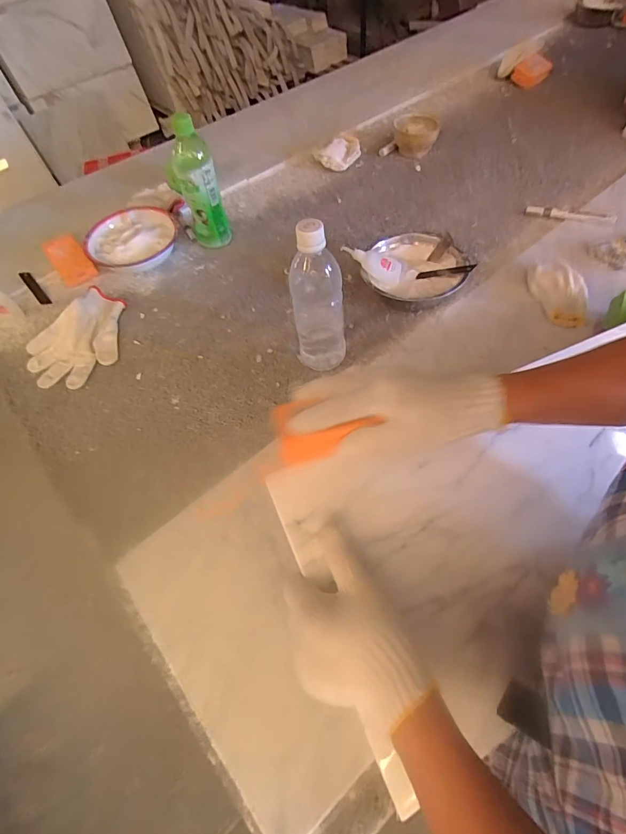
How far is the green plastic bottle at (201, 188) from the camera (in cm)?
67.5
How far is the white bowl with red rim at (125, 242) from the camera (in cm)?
73.8
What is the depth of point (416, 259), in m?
0.616
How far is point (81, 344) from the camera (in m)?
0.608
